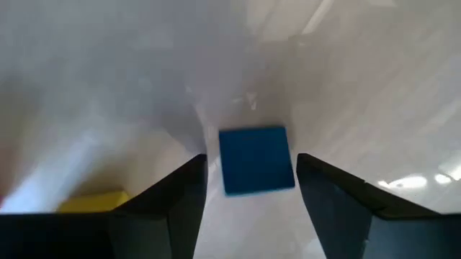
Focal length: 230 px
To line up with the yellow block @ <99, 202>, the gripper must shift left.
